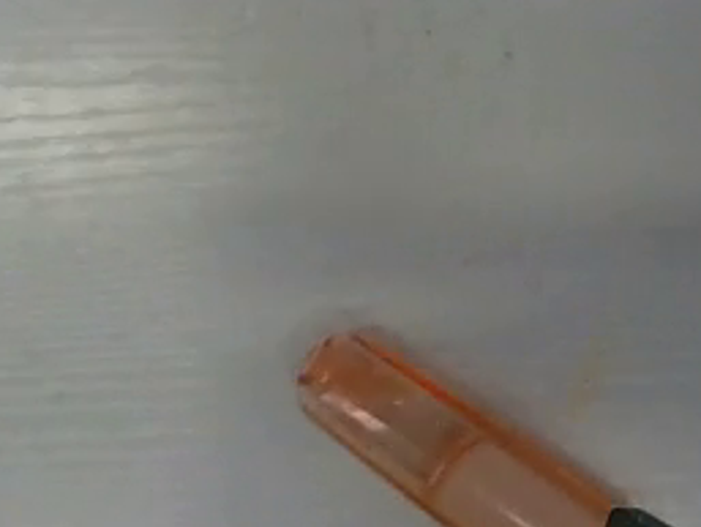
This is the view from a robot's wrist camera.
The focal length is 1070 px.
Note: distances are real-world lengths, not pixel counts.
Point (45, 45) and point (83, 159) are 0.024m apart.
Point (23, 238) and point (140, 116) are 0.037m apart.
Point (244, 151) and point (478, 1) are 0.056m apart.
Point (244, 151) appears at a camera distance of 0.228m.
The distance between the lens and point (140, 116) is 0.228m.
